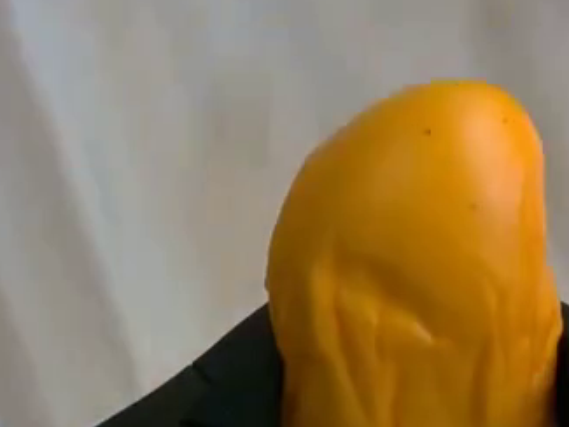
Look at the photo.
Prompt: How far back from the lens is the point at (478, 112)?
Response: Around 6.9 centimeters

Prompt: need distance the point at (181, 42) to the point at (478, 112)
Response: Around 19.1 centimeters

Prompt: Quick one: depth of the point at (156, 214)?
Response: Around 24.1 centimeters

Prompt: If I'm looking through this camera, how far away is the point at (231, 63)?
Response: Around 23.5 centimeters

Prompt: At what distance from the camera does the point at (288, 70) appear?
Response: Around 23.0 centimeters

